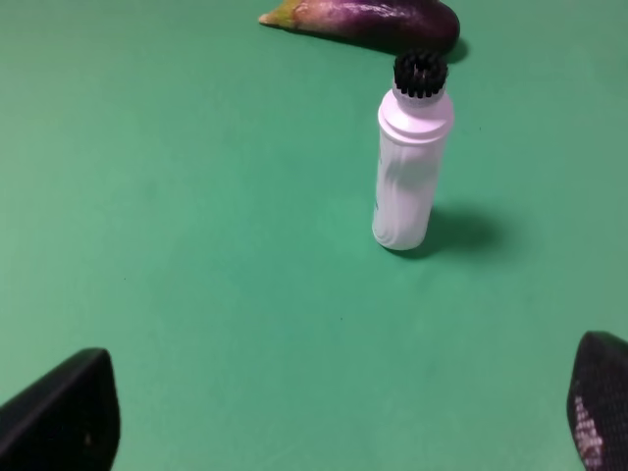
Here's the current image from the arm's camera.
Give a pixel on the bottle, and its distance along the optical axis in inches.
(412, 162), 12.9 inches
distance camera point (144, 315)
15.2 inches
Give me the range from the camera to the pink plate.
This image doesn't seem to have a pink plate in it.
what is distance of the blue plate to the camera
I can't spot any blue plate.
